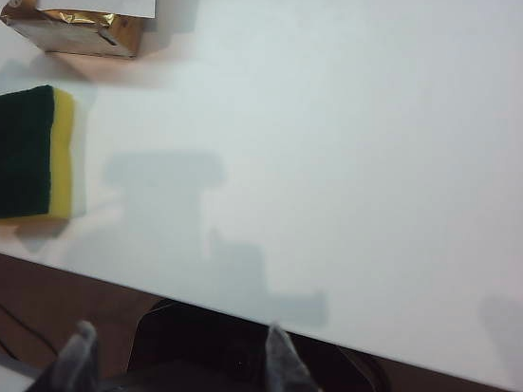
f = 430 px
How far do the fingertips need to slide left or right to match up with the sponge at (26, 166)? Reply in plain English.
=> 14.9 centimeters to the left.
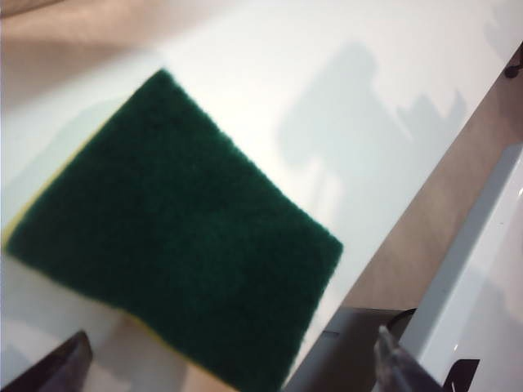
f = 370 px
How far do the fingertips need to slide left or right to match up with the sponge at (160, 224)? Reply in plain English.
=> 2.4 centimeters to the left.
